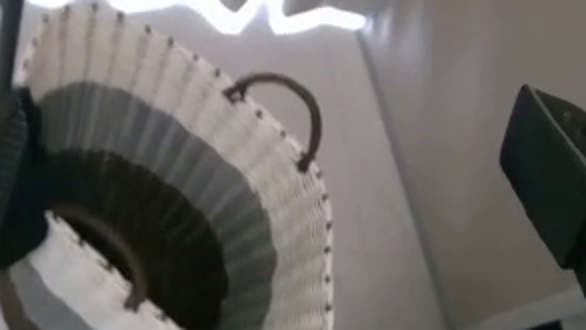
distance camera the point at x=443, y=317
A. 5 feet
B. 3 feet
A
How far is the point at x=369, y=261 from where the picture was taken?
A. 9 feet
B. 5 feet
B
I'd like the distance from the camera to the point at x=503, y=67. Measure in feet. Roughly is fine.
4 feet.
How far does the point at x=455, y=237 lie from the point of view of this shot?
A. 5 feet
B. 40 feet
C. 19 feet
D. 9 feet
A
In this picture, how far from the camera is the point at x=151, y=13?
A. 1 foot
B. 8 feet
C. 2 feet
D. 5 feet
D
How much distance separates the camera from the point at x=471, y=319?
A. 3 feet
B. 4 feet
B
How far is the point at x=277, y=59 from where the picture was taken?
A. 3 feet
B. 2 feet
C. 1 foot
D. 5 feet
D
